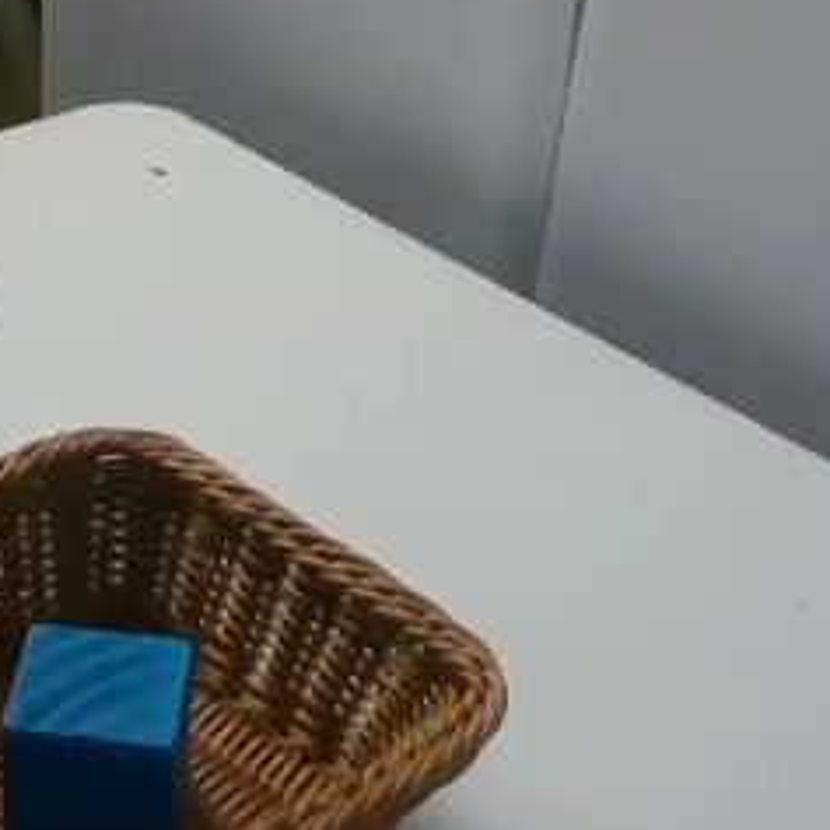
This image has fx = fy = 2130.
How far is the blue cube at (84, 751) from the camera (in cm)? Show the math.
Actual span ~ 5.2 cm
Endpoints: (0, 744), (182, 760)
Span in the image = sqrt((182 - 0)**2 + (760 - 744)**2) = 183 px
Distance from the camera = focal length * actual span / span in the image = 2130 * 5.2 / 183 = 60.5 cm
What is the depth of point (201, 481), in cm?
69.8
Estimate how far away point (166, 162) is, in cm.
105.9
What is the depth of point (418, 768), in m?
0.592
